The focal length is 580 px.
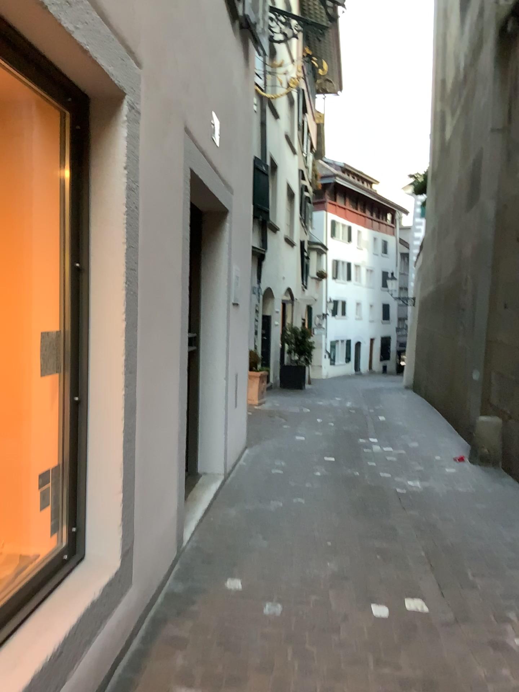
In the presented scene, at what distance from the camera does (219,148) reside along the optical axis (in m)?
3.98

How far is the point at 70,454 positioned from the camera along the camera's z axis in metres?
2.15

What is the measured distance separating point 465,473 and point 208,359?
241 centimetres

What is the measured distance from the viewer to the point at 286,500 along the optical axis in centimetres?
408

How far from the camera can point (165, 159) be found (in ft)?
8.27

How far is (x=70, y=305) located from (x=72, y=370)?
24 centimetres

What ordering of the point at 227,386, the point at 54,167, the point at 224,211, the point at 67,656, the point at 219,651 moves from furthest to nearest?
the point at 227,386
the point at 224,211
the point at 219,651
the point at 54,167
the point at 67,656

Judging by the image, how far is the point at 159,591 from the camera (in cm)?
259

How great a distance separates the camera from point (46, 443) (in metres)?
2.12

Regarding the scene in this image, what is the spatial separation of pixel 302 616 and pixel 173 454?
91cm

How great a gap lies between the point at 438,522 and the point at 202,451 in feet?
5.90

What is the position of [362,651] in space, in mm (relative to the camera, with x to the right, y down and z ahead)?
(411, 1241, 2279)

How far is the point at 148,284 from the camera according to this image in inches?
93.0

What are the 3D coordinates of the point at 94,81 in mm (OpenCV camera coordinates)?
(-545, -857, 1915)

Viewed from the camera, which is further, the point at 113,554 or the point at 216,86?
the point at 216,86

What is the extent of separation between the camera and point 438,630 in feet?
8.13

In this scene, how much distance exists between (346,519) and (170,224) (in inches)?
91.0

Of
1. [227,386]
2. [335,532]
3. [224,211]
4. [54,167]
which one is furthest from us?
[227,386]

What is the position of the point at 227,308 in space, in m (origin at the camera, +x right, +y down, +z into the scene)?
(-0.25, -0.25, 4.66)

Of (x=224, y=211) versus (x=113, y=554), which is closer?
(x=113, y=554)

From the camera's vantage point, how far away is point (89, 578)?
197 centimetres

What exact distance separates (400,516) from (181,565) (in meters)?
1.64

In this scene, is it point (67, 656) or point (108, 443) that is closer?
point (67, 656)
